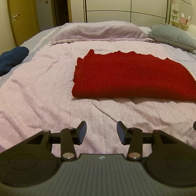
(1) Of the wooden door seen at (23, 19) and the lilac pillow seen at (99, 32), which has the smaller depth?
Solution: the lilac pillow
(2) Depth to the red knitted garment seen at (132, 78), please. Report lengths in centimeters.
Solution: 28.7 centimeters
(3) Depth comparison between the bed seen at (43, 93) and the point at (33, 19): which is farther?
Solution: the point at (33, 19)
(4) What's the as-the-crow-flies distance from the lilac pillow seen at (99, 32) to the bed seen at (43, 93)? Report lengths in centimeters.
Solution: 60.7 centimeters
(5) I'm trying to figure out how much farther back the grey pillow seen at (171, 36) is than the point at (14, 70). Any idea? Report lengths in centimeters.
Solution: 17.1 centimeters
